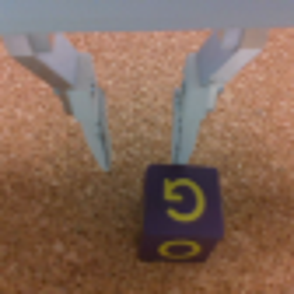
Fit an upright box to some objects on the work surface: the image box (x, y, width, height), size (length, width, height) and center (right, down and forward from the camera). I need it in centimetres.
purple letter cube: [140, 164, 84, 98]; [3.9, 3.8, 3.8]; [1.5, 3.3, 18.0] cm

